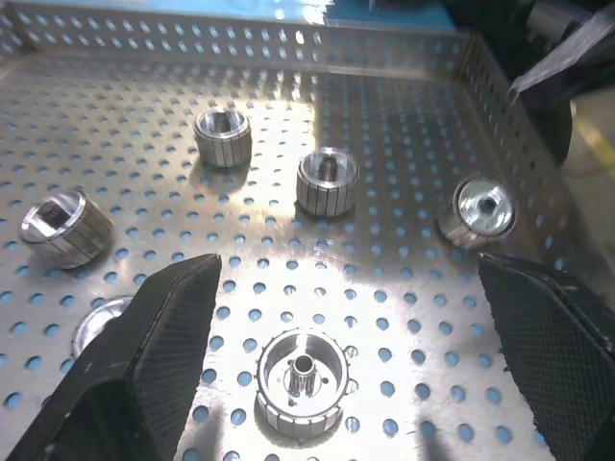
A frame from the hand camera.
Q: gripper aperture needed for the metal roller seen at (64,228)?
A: It measures about 0.040 metres.
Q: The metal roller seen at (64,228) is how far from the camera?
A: 0.170 metres or so.
